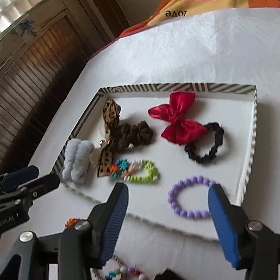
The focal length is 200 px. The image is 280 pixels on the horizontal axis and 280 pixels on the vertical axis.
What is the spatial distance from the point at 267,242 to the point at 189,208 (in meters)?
0.182

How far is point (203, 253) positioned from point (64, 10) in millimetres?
800

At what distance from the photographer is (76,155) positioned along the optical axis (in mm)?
334

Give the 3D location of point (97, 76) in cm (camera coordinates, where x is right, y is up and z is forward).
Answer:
(-12.2, 17.6, 51.6)

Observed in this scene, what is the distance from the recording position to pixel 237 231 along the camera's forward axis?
0.227 ft

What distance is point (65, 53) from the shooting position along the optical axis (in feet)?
2.074

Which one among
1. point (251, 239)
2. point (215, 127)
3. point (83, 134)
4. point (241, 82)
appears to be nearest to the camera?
point (251, 239)

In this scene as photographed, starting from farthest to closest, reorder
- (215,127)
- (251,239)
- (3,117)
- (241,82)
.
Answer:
(3,117) → (241,82) → (215,127) → (251,239)

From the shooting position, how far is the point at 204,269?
0.598ft

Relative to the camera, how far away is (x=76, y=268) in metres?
0.055

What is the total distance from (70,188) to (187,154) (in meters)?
0.227

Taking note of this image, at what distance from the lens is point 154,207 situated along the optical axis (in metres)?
0.255

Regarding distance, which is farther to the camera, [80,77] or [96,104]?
[80,77]

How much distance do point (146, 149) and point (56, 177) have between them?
15.7cm

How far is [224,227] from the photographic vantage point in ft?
0.261

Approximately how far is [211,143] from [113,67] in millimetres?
335

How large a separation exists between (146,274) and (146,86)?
0.313 metres

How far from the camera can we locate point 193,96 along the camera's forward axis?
307 mm

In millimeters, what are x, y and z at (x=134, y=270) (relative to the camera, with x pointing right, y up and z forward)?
(-13, -168, 211)

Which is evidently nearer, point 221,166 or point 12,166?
point 221,166

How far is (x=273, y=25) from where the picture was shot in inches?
10.40

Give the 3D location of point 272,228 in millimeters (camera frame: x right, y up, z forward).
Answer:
(149, -105, 170)
